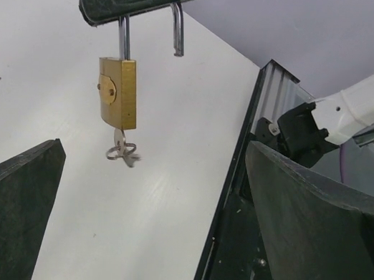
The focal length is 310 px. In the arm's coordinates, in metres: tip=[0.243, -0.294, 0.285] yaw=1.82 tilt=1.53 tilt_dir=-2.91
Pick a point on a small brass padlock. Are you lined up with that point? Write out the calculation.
Small brass padlock: pixel (119, 93)
Where the gripper would land if lowered vertically: (56, 256)
Offset right in the picture ≈ -0.025 m (measured parallel to the ground, though from here the point appears right of the landing spot)
Offset up in the picture ≈ 0.012 m
Picture right, in the arm's axes = (cos(yaw), sin(yaw)) = (cos(1.82), sin(1.82)) = (-0.247, 0.969)
Picture up, in the arm's axes = (-sin(yaw), cos(yaw)) = (-0.969, -0.247)
Move = offset right × picture right + offset up × picture up = -0.025 × (-0.247, 0.969) + 0.012 × (-0.969, -0.247) = (-0.005, -0.027) m
Target = tip + move = (0.243, -0.294) + (-0.005, -0.027) = (0.238, -0.321) m
Distance to move = √((-0.005)² + (-0.027)²) = 0.027 m
Lined up (within 0.02 m)? 0.027 ≥ 0.02, so no
